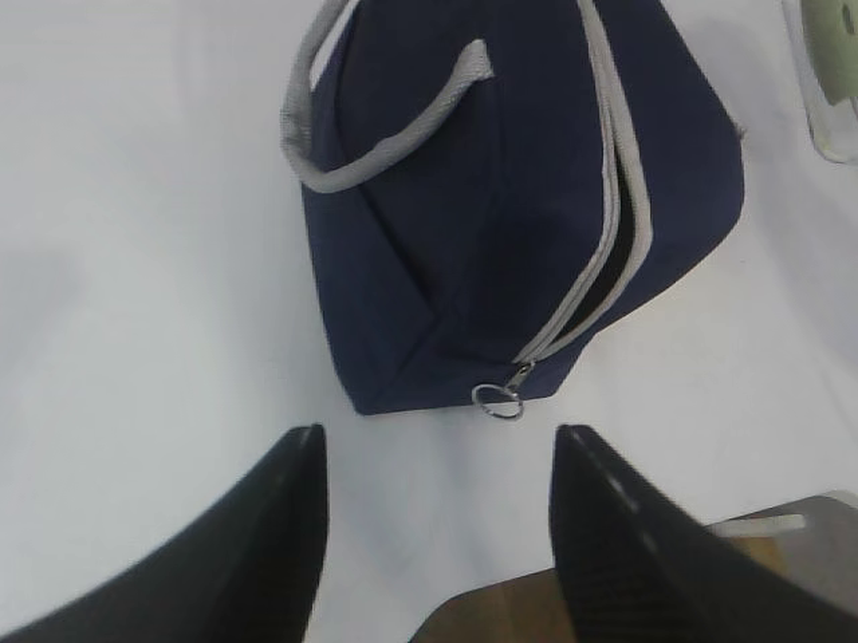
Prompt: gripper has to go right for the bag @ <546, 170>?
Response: Yes.

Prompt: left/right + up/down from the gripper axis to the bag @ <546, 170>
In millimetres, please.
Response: Right by 35 mm, then up by 35 mm.

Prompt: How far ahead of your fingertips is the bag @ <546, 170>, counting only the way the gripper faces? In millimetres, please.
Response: 115 mm.

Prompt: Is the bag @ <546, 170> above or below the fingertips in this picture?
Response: Above.

